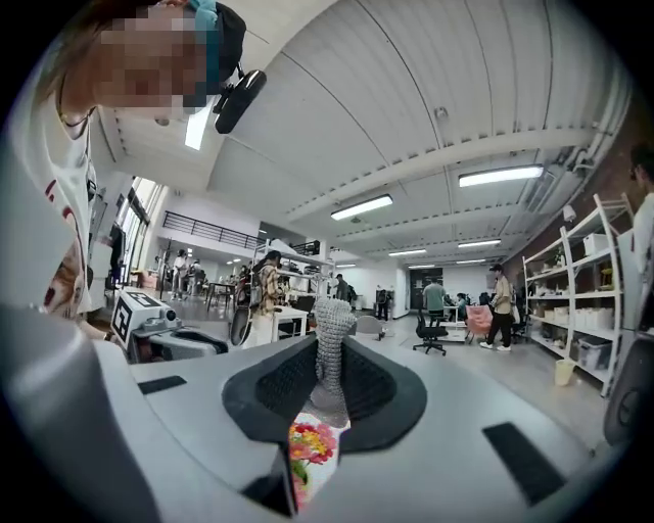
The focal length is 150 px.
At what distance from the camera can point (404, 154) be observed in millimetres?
1766

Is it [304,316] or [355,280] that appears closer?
[304,316]

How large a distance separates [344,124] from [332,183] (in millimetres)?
1159

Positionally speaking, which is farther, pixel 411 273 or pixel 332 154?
pixel 411 273

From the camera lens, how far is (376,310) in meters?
5.296

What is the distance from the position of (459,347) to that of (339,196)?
396.5cm

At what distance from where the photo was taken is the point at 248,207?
3501mm

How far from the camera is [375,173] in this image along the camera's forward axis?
85.13 inches

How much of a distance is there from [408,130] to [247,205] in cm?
359.9

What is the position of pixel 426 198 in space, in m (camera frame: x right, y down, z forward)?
(1.921, -1.226, 2.641)

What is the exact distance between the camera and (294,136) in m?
1.641

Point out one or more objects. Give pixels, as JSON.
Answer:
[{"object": "grey knitted cloth", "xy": [329, 352]}]

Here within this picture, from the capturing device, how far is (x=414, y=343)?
302.5 centimetres

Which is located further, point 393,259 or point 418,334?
point 393,259

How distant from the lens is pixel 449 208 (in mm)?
2807

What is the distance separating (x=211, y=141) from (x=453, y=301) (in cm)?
730.2

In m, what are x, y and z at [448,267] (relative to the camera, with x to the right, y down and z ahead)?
(4.537, 0.253, 5.057)

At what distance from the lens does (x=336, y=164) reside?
2134 mm
